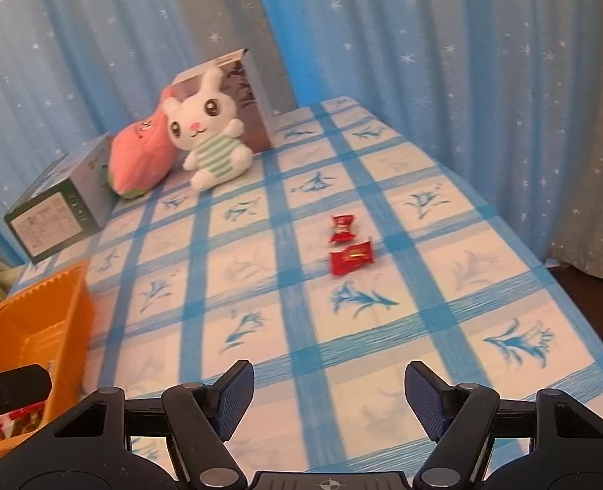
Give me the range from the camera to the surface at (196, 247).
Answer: Estimated at 507 mm.
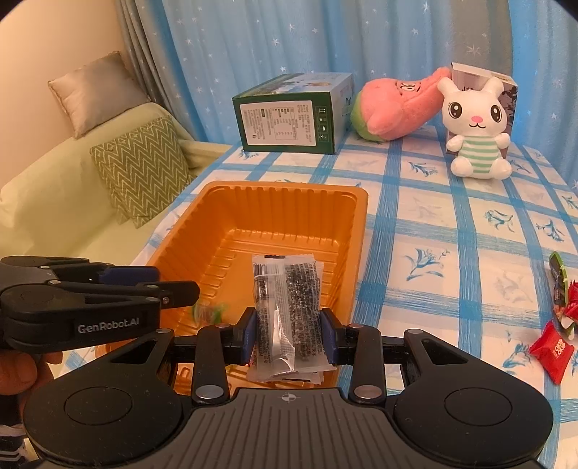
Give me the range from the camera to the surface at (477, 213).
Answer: Estimated at 331 mm.
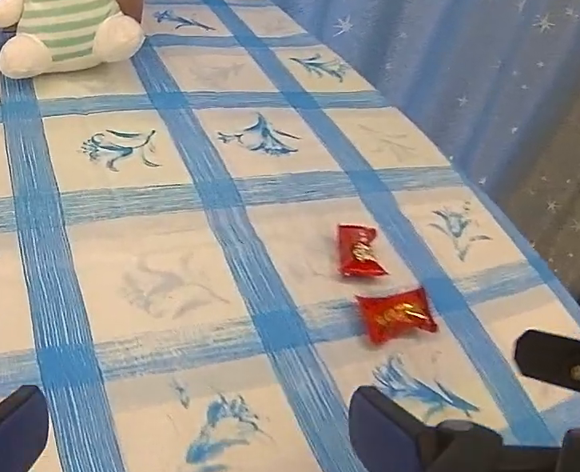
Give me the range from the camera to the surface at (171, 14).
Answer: Estimated at 597 mm.
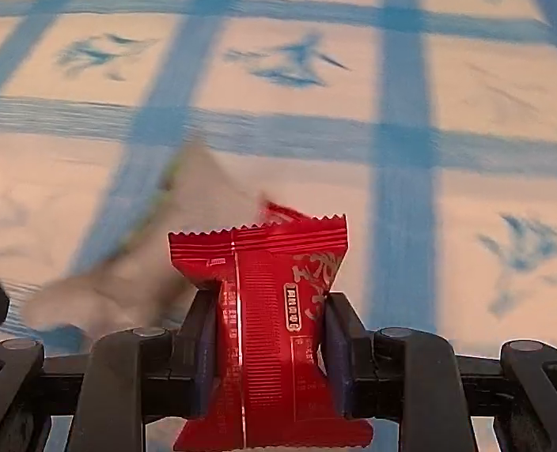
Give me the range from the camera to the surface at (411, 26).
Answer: Estimated at 336 mm.
